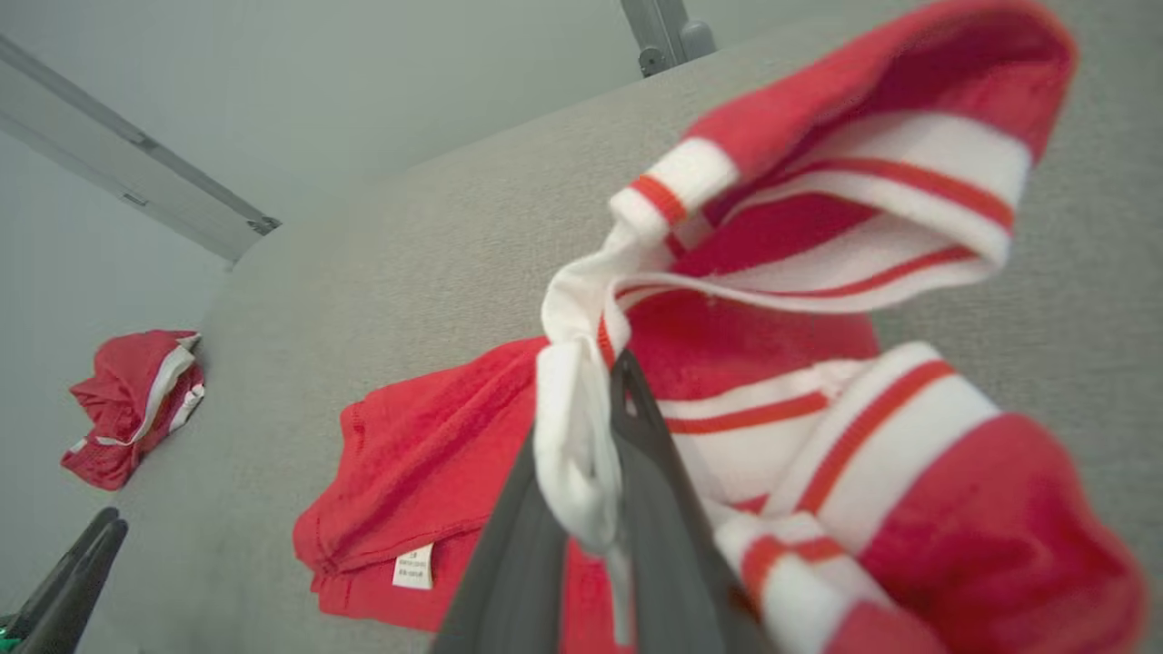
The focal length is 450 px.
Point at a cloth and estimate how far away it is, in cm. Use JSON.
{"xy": [143, 391], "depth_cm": 42.7}
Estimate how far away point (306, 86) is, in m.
0.733
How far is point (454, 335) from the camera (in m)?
0.302
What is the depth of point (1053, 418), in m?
0.148
